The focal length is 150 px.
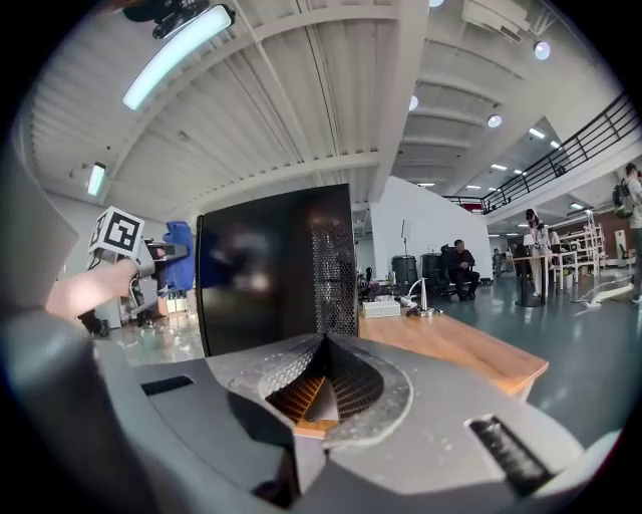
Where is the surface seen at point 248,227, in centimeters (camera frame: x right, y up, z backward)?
(-15.5, 6.3, -28.5)

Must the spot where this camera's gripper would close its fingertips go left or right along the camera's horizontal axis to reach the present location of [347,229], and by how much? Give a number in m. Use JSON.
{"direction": "right", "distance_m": 0.046}

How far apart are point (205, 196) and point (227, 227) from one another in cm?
378.3

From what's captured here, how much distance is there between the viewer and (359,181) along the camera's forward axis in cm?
298.7

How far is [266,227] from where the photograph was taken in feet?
0.915

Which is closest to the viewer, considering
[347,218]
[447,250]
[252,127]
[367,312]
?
[347,218]

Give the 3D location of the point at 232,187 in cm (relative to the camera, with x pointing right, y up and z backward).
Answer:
(-187.3, 144.7, -262.8)

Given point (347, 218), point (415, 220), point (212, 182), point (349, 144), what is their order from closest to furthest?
1. point (347, 218)
2. point (349, 144)
3. point (212, 182)
4. point (415, 220)

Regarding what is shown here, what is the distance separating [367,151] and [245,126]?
182.7 cm

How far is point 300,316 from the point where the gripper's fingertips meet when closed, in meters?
0.162

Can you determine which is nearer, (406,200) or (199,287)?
(199,287)

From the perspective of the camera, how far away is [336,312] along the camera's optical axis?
24.8 cm

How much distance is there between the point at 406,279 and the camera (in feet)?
11.032

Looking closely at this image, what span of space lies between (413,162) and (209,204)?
6.731 meters

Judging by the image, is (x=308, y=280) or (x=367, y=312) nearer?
(x=308, y=280)

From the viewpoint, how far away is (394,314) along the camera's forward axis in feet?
3.324

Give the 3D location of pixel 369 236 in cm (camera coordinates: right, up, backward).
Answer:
(144.4, 71.9, -475.5)

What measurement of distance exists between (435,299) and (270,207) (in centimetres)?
424.3

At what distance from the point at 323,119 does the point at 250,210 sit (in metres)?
2.065

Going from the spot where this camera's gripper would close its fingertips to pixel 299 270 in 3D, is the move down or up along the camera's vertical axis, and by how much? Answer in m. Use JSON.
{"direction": "up", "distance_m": 0.032}

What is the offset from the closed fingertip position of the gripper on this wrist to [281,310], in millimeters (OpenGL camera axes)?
(-72, -42, -156)

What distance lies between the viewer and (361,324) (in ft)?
3.032

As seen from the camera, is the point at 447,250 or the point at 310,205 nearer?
the point at 310,205

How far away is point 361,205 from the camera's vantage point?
4.029 meters

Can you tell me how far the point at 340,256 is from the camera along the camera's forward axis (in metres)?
0.254

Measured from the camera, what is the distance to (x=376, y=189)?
9.623 feet

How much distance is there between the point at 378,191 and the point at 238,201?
333.1 cm
